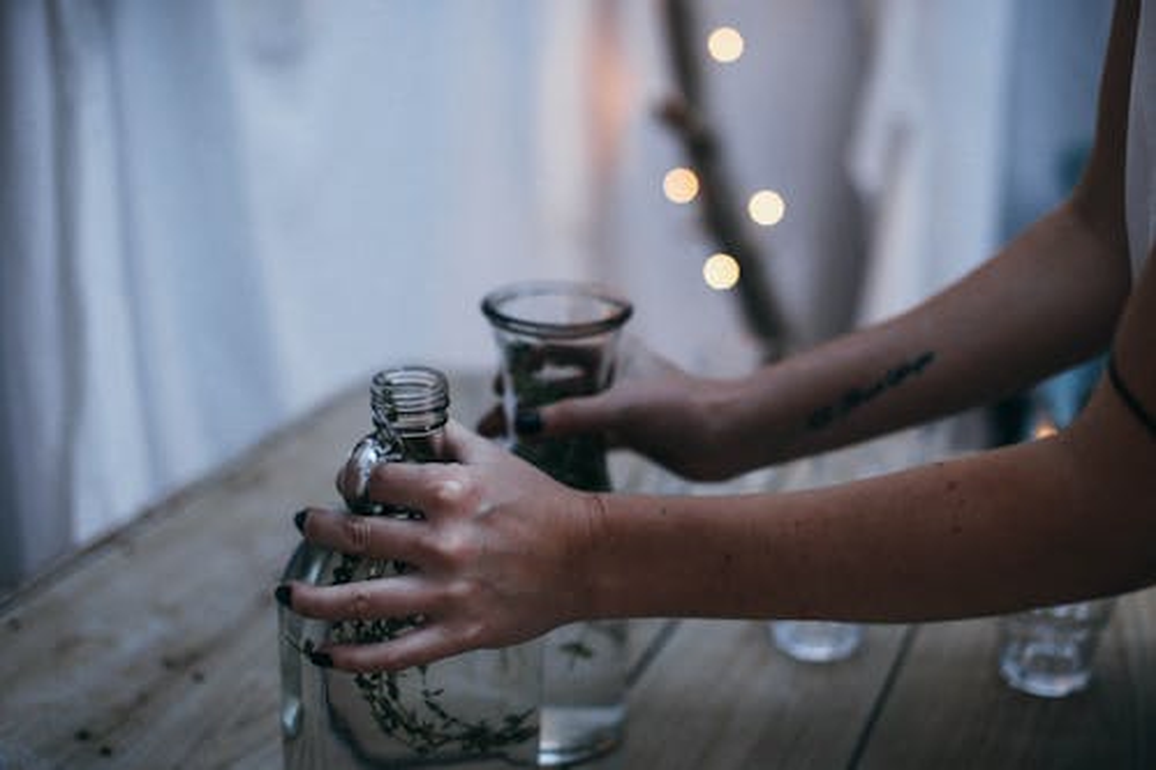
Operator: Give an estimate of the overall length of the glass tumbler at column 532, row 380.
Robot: 0.254 metres
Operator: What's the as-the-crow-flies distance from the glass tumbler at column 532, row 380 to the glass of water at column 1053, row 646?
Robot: 0.334 metres
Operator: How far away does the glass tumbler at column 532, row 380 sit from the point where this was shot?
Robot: 0.988 metres
